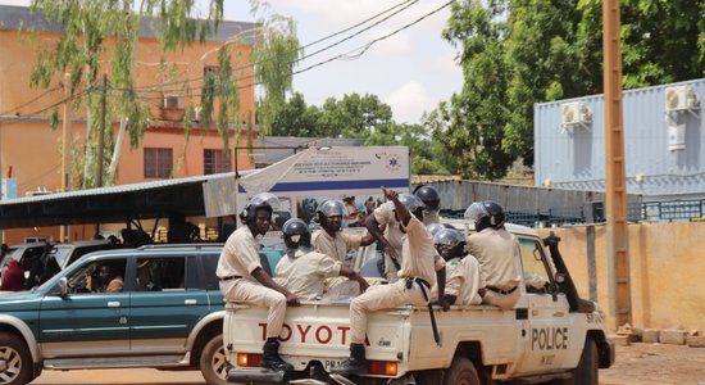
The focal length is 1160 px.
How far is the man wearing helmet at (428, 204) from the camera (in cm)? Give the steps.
Edge pixels: (423, 184), (435, 222)
Physical size ≈ 39.2 cm
Size in pixels = √((435 − 423)² + (222 − 184)²) = 40 px
Distance = focal length × physical size ÷ size in pixels = 1160 × 39.2 ÷ 40 = 1136.8 cm
